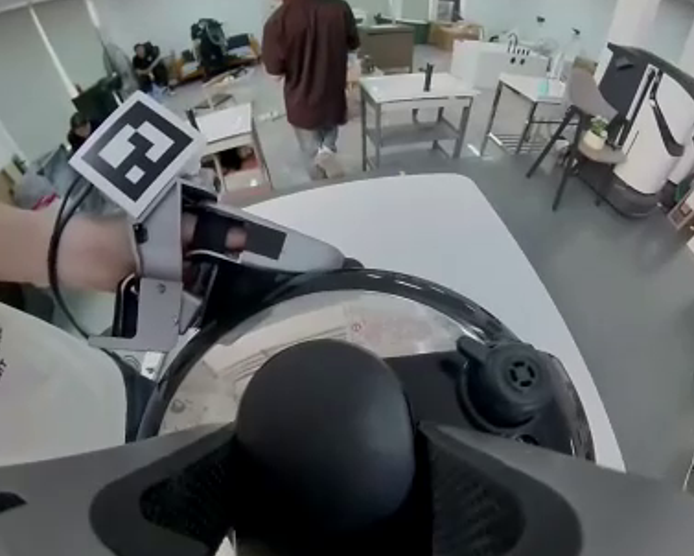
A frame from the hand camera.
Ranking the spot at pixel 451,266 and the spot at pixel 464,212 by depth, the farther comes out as the spot at pixel 464,212.
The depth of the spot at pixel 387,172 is 77 inches.
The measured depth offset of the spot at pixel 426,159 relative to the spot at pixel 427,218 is 59 inches.
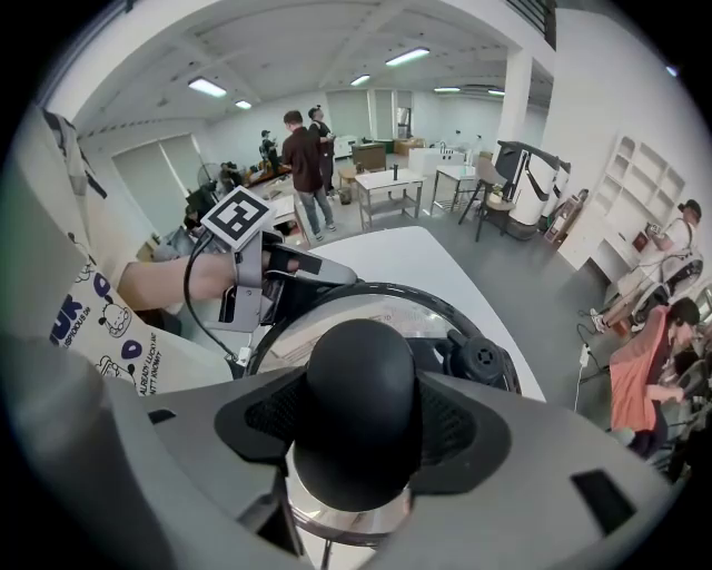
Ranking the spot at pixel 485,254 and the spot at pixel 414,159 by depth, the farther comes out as the spot at pixel 414,159.
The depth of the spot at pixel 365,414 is 3 inches.
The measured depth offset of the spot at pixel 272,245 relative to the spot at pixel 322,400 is 4 inches.
